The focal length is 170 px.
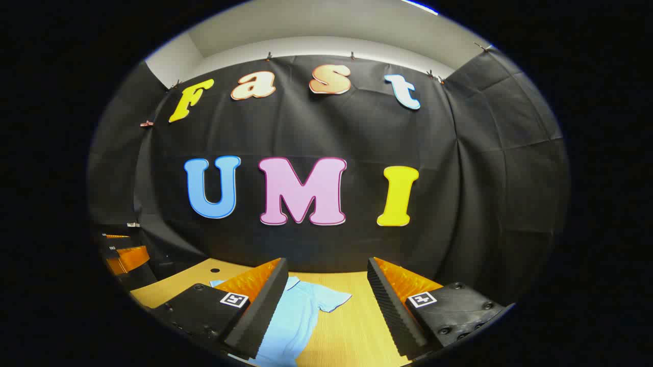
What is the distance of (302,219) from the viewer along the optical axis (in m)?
0.653

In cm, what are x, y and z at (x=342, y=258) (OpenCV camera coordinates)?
(7.1, 37.4, 69.7)

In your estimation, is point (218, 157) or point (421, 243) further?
point (421, 243)

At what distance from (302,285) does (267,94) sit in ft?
3.383

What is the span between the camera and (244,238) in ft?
2.150

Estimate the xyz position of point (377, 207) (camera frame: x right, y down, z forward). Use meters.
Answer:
(0.216, 0.097, 0.671)

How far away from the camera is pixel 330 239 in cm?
67.6

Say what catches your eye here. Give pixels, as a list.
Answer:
- table (351,326)

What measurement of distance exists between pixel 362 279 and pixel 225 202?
2.394 ft

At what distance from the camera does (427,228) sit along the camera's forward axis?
686 mm

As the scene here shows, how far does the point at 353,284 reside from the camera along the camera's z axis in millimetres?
599

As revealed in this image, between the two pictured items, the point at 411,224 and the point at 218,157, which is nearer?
the point at 218,157

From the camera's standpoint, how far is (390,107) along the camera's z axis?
26.10 inches

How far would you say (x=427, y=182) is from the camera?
0.674 meters

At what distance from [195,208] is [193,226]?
4.68 inches

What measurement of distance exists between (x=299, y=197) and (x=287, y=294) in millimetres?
463

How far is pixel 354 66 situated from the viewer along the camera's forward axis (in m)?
0.660
